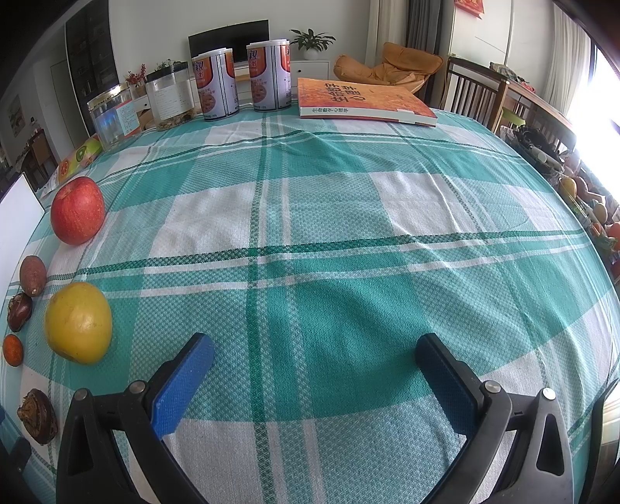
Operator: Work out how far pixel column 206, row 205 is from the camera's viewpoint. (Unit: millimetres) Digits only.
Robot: 171
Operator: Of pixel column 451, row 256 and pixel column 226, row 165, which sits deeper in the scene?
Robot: pixel column 226, row 165
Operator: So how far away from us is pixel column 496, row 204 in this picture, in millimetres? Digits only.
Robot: 177
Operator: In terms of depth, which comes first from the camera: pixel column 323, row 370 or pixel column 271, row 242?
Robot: pixel column 323, row 370
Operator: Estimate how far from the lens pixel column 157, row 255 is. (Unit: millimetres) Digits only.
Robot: 141
